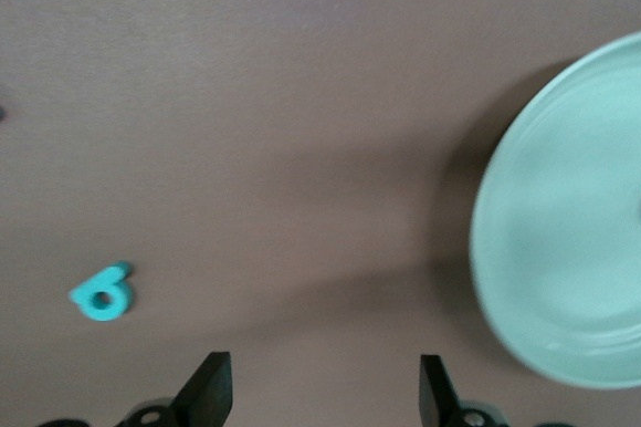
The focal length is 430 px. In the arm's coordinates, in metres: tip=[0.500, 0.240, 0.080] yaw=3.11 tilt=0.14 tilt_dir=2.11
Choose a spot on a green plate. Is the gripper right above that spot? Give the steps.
Green plate: pixel (575, 270)
Going straight down, the gripper lands at: (324, 285)
Gap right in the image ≈ 0.148 m
Gap up in the image ≈ 0.006 m
Image right, in the arm's axes = (cos(yaw), sin(yaw)) = (cos(3.11), sin(3.11)) = (-1.000, 0.032)
Image up, in the arm's axes = (-sin(yaw), cos(yaw)) = (-0.032, -1.000)
Move = gap right * image right + gap up * image up = 0.148 * (-1.000, 0.032) + 0.006 * (-0.032, -1.000) = (-0.148, -0.001) m
Target = tip + move = (0.500, 0.240) + (-0.148, -0.001) = (0.352, 0.239) m
Length of the move = sqrt((-0.148)^2 + (-0.001)^2) = 0.148 m
Lined up (within 0.02 m)? 0.148 >= 0.02, so no
